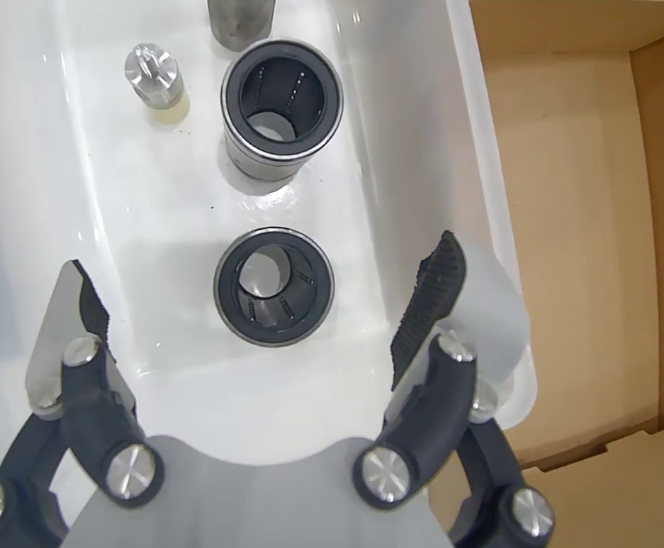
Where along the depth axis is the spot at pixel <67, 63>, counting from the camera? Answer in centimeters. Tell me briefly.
Approximately 16.4 centimeters.
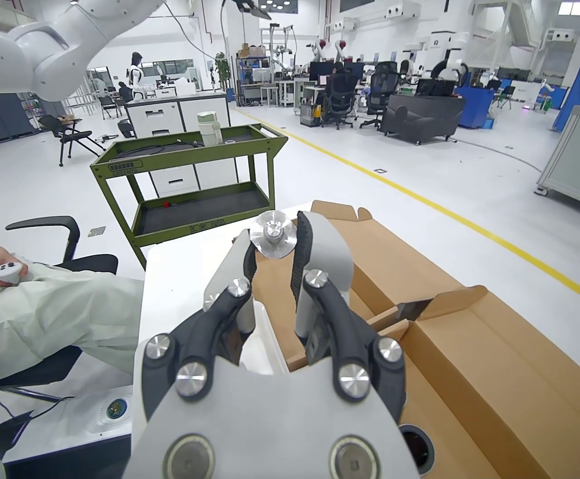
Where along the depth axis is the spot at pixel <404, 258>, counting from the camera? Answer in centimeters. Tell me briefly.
Approximately 53.6 centimeters.
